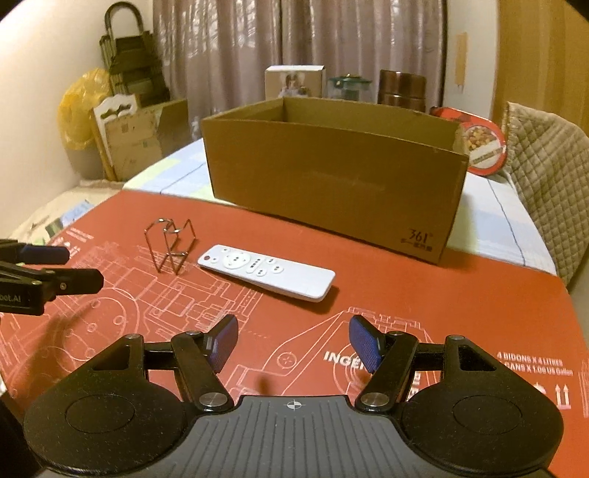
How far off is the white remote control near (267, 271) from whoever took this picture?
Approximately 25.9 cm.
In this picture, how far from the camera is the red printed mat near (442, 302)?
Approximately 24.1 cm.
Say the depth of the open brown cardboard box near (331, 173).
Approximately 28.3 cm.
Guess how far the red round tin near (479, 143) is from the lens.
Approximately 45.8 cm.
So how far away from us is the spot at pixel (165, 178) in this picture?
Approximately 49.2 cm.
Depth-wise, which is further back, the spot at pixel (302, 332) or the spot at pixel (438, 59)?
The spot at pixel (438, 59).
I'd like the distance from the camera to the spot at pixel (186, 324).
Approximately 23.0 cm.
